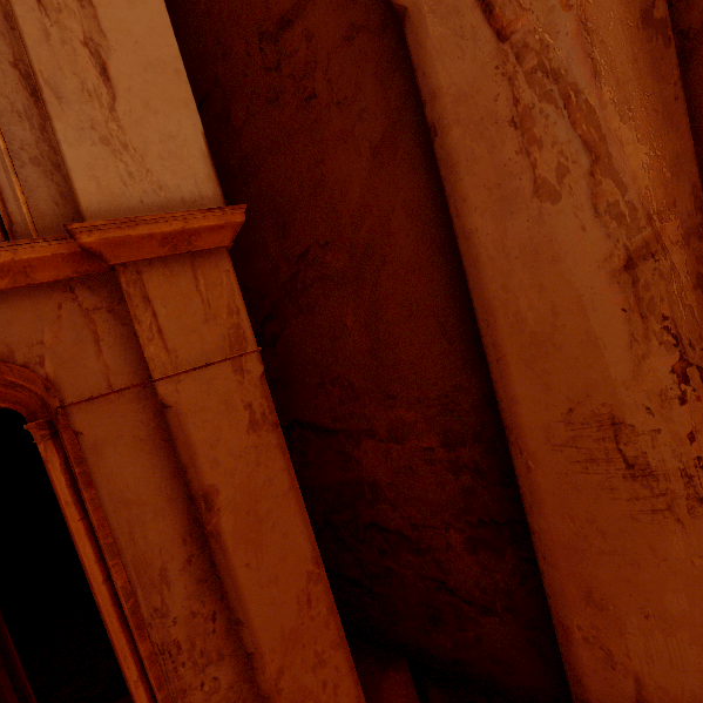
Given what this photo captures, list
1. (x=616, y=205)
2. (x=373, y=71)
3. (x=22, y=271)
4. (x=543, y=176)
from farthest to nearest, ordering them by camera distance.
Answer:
(x=373, y=71)
(x=22, y=271)
(x=543, y=176)
(x=616, y=205)

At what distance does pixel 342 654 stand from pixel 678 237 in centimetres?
338

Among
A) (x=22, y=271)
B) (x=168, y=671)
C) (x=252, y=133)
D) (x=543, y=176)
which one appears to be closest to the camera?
(x=543, y=176)

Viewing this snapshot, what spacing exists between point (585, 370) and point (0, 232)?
11.4 feet

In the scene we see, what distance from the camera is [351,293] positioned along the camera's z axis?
11.0 ft

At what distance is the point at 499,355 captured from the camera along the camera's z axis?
2367 mm

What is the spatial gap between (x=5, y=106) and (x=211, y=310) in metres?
1.59

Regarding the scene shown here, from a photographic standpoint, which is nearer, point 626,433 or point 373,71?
point 626,433

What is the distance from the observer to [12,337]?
2148 millimetres

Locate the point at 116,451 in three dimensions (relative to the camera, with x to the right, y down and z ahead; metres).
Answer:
(-1.46, 0.62, 2.36)

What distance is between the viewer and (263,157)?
355 centimetres

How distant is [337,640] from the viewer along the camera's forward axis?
280 centimetres

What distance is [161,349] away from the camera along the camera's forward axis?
2346 millimetres

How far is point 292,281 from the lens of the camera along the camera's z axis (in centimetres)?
372

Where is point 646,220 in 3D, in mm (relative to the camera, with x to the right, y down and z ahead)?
(1404, -628, 1765)

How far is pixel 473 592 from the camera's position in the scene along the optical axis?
337 cm

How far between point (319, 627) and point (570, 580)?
1.76m

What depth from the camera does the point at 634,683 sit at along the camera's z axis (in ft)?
7.79

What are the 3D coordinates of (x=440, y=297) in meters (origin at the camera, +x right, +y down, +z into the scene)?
(0.68, -0.42, 2.86)

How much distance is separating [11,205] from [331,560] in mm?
4370

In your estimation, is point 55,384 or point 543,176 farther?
point 55,384

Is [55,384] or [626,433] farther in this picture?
[55,384]

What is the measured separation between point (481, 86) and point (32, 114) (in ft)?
8.53
